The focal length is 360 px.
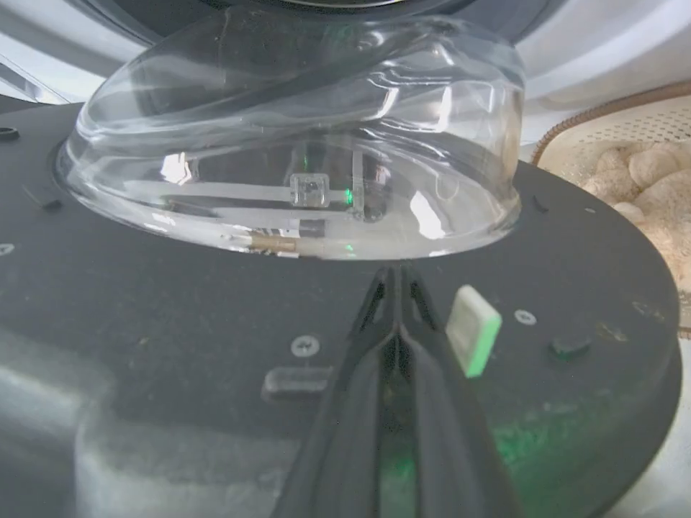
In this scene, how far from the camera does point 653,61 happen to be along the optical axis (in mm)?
249

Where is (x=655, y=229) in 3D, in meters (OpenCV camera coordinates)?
(0.332, -0.031, 0.340)

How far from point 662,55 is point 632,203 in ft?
0.56

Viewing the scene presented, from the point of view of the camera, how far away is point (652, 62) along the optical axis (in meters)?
0.25

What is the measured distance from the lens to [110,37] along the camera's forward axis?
0.31 meters

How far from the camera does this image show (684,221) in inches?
12.69

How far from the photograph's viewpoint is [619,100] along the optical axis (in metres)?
0.34

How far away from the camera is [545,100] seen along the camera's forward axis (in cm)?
35.5

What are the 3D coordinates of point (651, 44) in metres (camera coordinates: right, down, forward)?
(0.221, -0.157, 0.224)

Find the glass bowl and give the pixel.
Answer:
[303,129]

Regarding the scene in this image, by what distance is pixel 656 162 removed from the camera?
0.38 meters

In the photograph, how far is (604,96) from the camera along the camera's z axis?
1.088 ft
